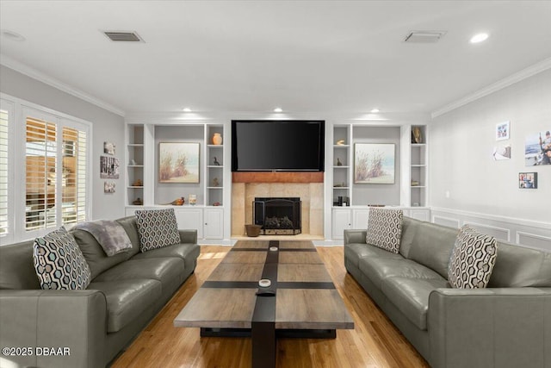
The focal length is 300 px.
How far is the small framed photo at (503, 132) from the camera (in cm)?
404.7
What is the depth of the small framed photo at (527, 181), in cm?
364.4
